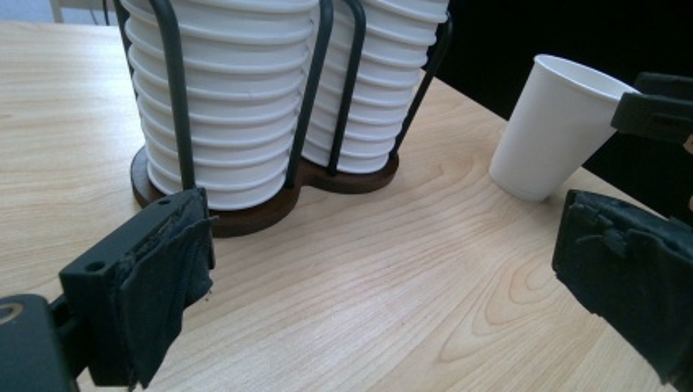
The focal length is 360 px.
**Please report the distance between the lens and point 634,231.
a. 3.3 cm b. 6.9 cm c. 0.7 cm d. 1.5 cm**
b. 6.9 cm

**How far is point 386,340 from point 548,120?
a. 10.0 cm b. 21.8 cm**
b. 21.8 cm

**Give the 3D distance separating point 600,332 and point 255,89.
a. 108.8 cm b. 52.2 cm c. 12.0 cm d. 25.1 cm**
d. 25.1 cm

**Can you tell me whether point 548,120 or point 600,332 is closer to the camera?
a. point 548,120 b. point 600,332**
b. point 600,332

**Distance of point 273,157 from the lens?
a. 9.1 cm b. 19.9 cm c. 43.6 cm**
b. 19.9 cm

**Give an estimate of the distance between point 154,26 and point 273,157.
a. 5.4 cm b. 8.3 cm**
b. 8.3 cm

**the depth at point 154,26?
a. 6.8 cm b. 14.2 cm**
b. 14.2 cm

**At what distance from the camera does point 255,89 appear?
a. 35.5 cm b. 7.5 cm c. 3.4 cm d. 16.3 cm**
d. 16.3 cm

